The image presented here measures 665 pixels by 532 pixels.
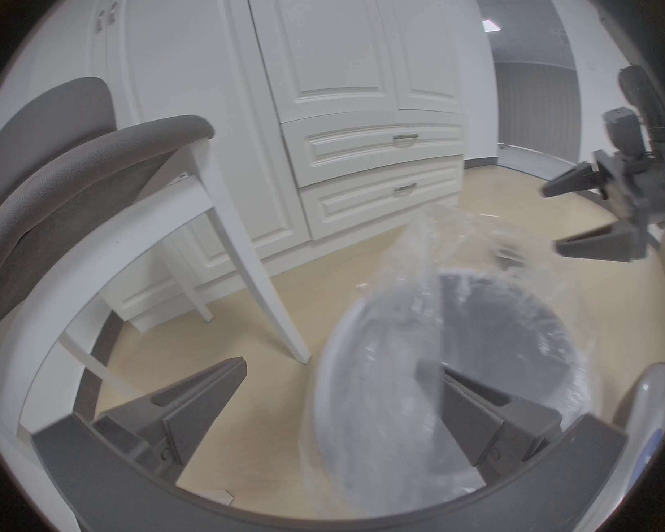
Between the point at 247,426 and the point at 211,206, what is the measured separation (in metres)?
0.388

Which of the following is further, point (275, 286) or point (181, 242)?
point (275, 286)

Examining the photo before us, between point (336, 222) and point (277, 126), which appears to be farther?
point (336, 222)

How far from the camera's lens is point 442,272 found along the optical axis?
18.2cm

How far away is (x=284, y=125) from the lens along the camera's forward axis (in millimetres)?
405

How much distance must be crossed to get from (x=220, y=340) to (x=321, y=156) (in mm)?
590

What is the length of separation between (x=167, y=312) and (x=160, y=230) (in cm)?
64.2

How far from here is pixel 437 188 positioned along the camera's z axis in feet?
2.371

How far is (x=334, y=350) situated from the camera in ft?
0.453

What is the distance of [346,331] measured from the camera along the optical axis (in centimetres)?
15.3

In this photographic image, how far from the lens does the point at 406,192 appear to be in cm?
67.2

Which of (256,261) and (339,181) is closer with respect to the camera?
(256,261)

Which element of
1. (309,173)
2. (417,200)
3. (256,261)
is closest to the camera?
(256,261)

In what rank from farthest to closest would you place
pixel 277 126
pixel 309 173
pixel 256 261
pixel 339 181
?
1. pixel 339 181
2. pixel 309 173
3. pixel 277 126
4. pixel 256 261

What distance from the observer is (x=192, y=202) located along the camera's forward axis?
0.481 ft

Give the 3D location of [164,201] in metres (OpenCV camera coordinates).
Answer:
(-0.145, -0.057, 0.122)

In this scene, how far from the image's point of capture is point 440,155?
62.3cm

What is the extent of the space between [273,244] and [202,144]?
0.443 metres

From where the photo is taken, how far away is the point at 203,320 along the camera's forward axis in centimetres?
52.5

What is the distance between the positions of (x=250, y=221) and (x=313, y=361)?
1.357 feet

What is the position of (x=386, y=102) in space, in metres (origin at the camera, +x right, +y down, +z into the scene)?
(0.174, -0.519, 0.466)

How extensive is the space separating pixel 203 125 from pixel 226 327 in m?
0.516

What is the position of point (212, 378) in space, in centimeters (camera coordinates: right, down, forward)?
(-5.0, 4.6, 6.1)
